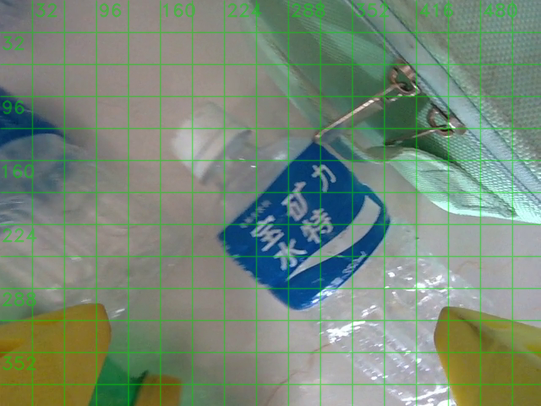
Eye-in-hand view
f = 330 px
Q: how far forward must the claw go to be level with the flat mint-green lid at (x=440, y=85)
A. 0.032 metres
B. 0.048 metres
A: A.
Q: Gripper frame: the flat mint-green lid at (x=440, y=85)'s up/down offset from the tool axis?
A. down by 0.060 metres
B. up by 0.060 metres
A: B.
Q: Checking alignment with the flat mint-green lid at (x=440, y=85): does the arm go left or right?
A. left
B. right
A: B.
